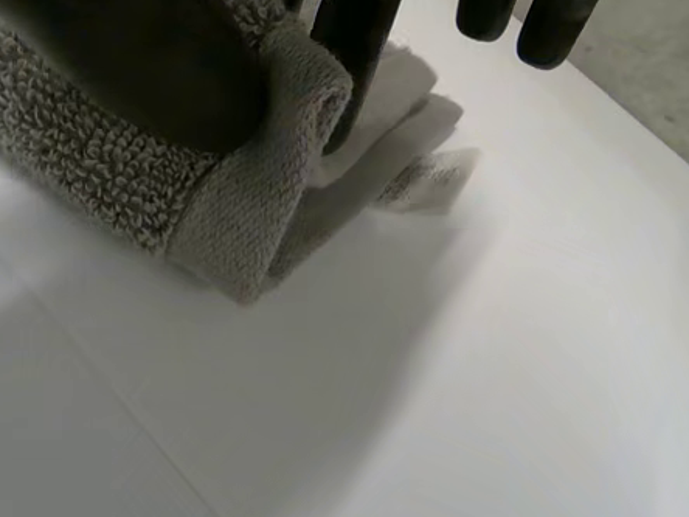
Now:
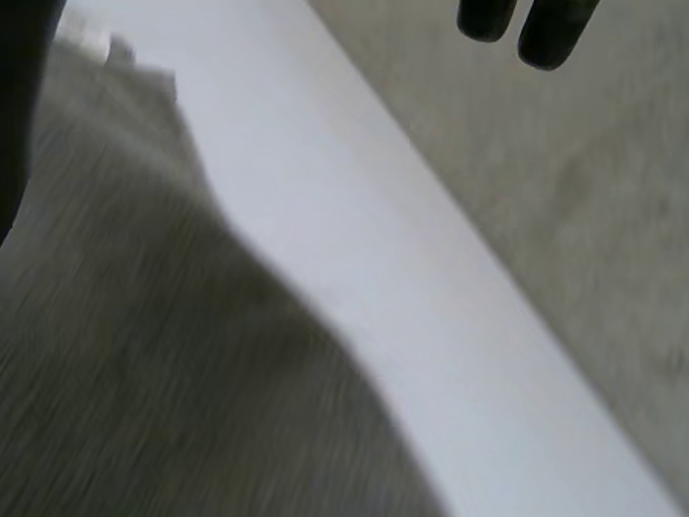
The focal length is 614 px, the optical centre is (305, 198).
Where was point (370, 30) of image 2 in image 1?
out of view
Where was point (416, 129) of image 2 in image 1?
out of view
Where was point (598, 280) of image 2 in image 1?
out of view
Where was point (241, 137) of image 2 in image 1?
out of view
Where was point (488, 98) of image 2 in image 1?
out of view
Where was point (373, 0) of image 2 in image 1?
out of view
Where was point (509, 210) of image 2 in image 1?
out of view
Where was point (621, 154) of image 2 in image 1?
out of view
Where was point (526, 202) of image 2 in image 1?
out of view
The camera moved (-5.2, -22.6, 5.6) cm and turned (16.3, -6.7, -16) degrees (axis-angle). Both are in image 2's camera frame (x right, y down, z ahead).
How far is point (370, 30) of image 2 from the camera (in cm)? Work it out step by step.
In image 1: out of view, so can't triangulate
Depth by eye: about 77.4 cm
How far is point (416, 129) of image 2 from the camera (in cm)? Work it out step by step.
In image 1: out of view, so can't triangulate
Depth by eye: about 71.4 cm
